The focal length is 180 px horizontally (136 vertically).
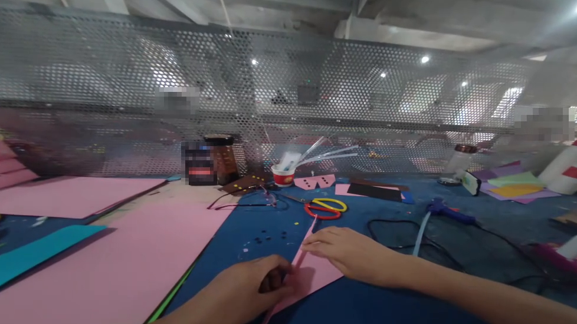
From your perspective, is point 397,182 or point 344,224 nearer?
point 344,224

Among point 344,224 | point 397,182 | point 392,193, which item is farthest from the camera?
point 397,182

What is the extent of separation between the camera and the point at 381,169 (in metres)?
0.737

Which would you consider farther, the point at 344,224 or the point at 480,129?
the point at 480,129

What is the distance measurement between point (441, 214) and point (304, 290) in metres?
0.400

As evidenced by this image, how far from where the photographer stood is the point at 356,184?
0.591m

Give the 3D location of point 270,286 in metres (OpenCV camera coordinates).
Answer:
(-0.027, 0.230, 0.241)

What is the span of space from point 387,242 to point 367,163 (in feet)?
1.837

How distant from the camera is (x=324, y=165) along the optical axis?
76.9 cm

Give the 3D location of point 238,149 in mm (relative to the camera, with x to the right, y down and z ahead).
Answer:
(-146, -46, 628)

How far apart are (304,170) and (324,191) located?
22.1cm

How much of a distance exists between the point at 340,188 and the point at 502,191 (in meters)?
0.586

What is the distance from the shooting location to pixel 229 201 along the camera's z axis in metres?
0.512

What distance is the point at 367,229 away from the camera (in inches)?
13.93

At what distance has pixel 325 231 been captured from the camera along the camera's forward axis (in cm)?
28.1

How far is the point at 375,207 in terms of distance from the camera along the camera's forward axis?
440 millimetres

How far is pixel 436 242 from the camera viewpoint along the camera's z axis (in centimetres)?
29.3

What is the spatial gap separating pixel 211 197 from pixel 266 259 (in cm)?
36.0

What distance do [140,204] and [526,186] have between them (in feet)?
4.081

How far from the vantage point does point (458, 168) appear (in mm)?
592

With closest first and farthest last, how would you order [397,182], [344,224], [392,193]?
1. [344,224]
2. [392,193]
3. [397,182]

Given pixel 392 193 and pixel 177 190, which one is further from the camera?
pixel 177 190

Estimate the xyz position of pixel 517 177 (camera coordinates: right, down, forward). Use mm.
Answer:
(931, 68, 572)
